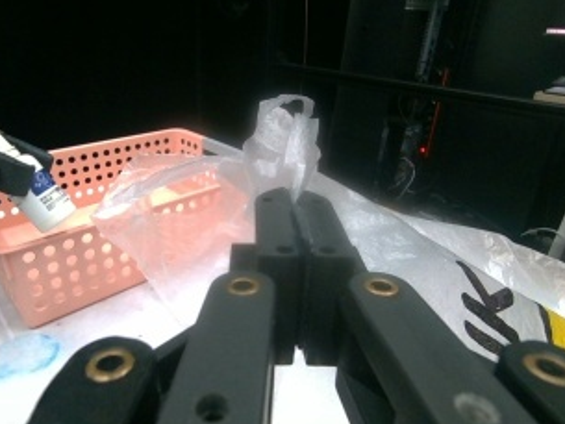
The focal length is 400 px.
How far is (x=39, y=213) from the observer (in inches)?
10.56

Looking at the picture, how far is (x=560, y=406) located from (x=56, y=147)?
4.144 feet

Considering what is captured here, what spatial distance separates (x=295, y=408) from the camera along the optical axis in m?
0.26

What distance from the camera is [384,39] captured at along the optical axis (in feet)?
4.99

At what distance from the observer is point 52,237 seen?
0.29 metres

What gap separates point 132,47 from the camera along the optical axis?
1202mm

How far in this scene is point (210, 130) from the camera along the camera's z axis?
61.72 inches

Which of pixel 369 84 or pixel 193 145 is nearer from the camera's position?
pixel 193 145

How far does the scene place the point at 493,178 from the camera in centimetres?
172.5

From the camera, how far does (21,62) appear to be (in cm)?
95.6

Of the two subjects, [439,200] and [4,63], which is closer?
[4,63]

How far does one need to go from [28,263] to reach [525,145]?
5.727 ft

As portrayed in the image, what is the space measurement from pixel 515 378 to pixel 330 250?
0.121 ft

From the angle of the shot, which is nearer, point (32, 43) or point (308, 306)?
point (308, 306)

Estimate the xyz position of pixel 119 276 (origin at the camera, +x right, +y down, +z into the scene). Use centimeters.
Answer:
(-14.8, 5.9, 35.6)

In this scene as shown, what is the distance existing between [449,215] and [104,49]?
1.56 m

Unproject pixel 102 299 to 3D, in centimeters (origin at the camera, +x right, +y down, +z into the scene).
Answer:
(-16.2, 7.8, 35.2)

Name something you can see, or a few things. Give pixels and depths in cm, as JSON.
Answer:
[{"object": "bottle", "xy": [45, 200], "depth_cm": 26.9}]
